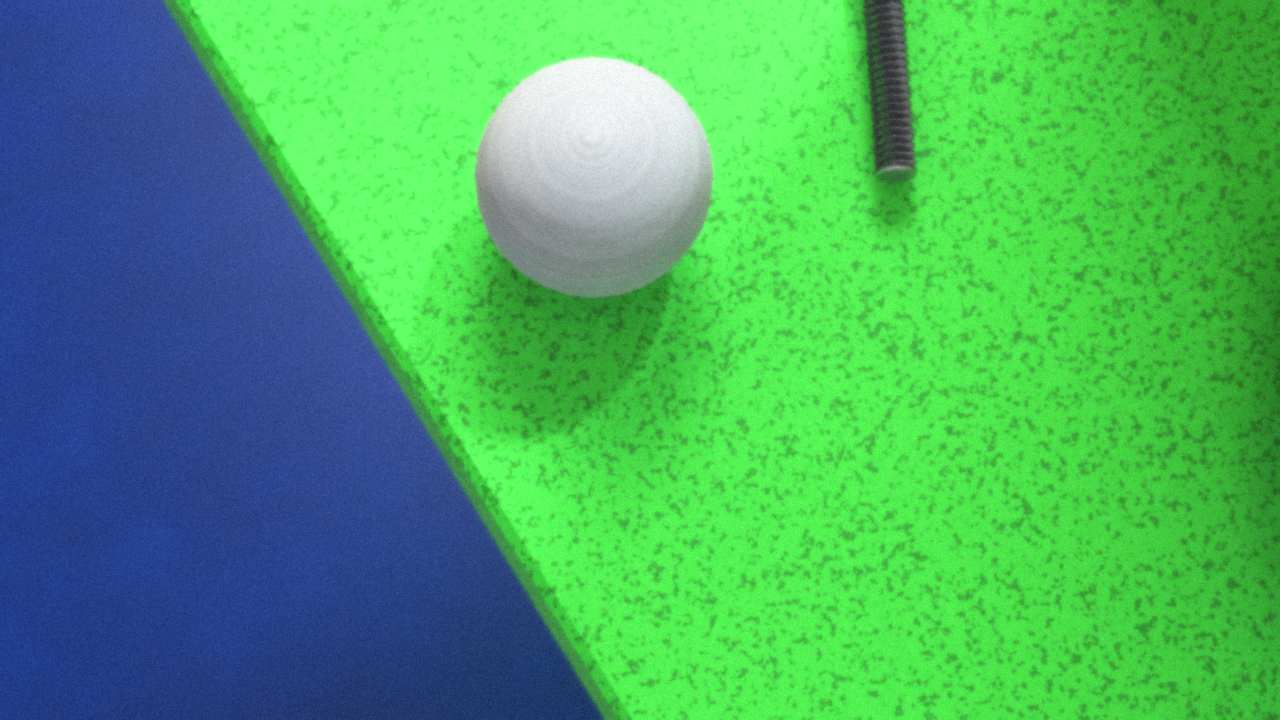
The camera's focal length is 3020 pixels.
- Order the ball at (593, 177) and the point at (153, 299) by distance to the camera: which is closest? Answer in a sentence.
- Depth-wise, of the ball at (593, 177) and the point at (153, 299), the nearer is the ball at (593, 177).
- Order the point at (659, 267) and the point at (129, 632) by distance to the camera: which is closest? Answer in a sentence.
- Depth-wise, of the point at (659, 267) and the point at (129, 632), the nearer is the point at (659, 267).
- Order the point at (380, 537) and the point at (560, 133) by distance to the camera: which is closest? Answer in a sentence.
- Depth-wise, of the point at (380, 537) and the point at (560, 133), the nearer is the point at (560, 133).
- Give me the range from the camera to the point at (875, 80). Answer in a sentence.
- The depth of the point at (875, 80) is 22.1 in.
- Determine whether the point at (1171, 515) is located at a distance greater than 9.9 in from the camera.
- yep
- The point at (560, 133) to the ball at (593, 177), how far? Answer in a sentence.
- A string stretched from the point at (560, 133) to the ball at (593, 177) would measure 0.4 in.
